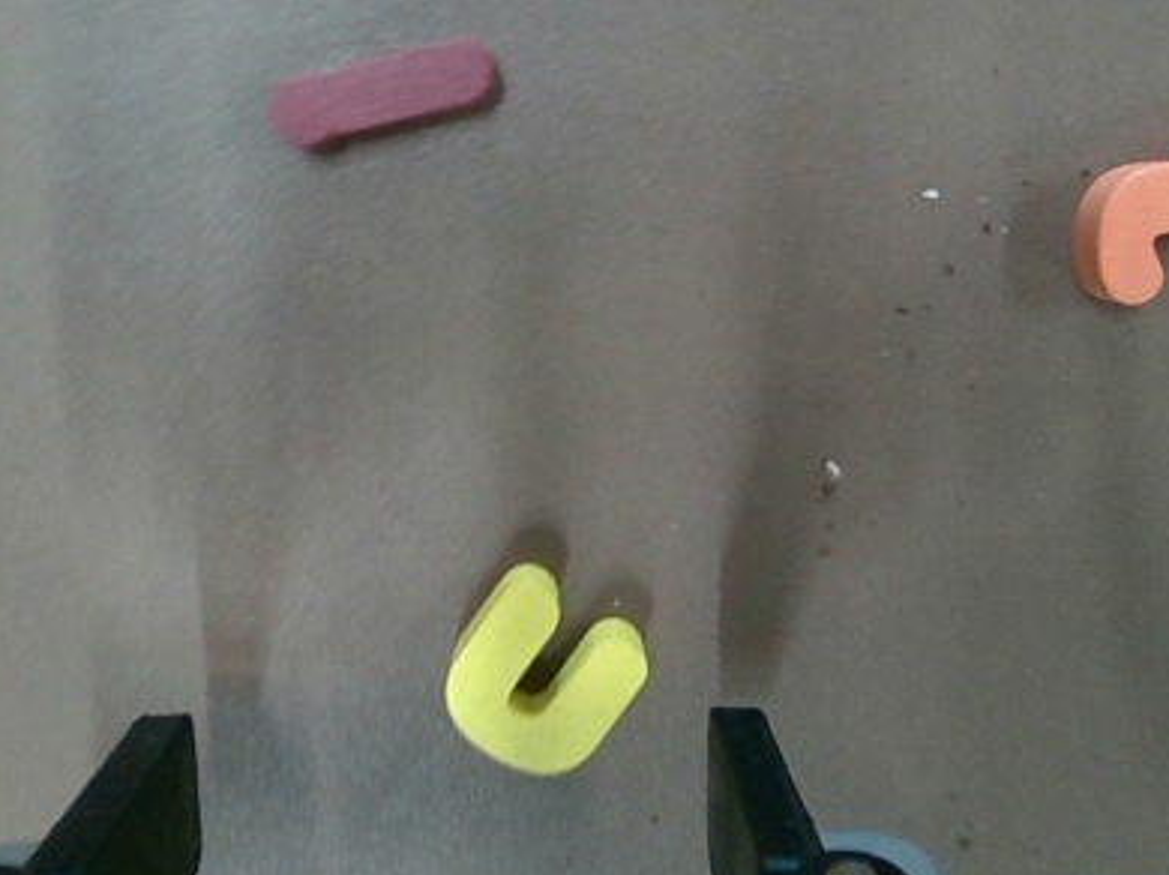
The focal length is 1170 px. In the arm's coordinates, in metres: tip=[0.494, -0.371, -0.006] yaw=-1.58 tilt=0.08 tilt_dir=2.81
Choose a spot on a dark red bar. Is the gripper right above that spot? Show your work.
Dark red bar: at (388, 97)
Going straight down, the gripper lands at: (457, 746)
Offset right in the picture ≈ -0.006 m
Offset up in the picture ≈ 0.092 m
Picture right, in the arm's axes = (cos(yaw), sin(yaw)) = (cos(-1.58), sin(-1.58)) = (-0.009, -1.000)
Picture up, in the arm's axes = (-sin(yaw), cos(yaw)) = (1.000, -0.009)
Move = offset right × picture right + offset up × picture up = -0.006 × (-0.009, -1.000) + 0.092 × (1.000, -0.009) = (0.092, 0.005) m
Target = tip + move = (0.494, -0.371) + (0.092, 0.005) = (0.586, -0.366) m
Length of the move = √(0.092² + 0.005²) = 0.092 m
Lined up (within 0.02 m)? 0.092 ≥ 0.02, so no
